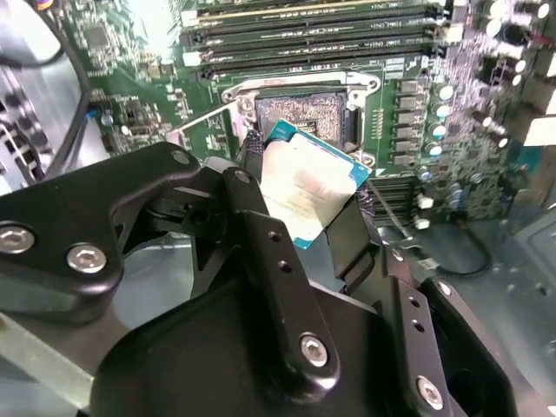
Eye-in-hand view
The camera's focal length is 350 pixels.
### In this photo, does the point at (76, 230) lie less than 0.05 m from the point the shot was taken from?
no

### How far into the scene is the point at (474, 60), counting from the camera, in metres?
0.211 m

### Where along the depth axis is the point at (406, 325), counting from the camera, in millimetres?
81 mm

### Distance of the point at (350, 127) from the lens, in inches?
9.3 in

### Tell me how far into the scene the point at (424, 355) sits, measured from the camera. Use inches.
2.9 in

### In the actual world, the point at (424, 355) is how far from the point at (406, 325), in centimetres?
0.8 cm

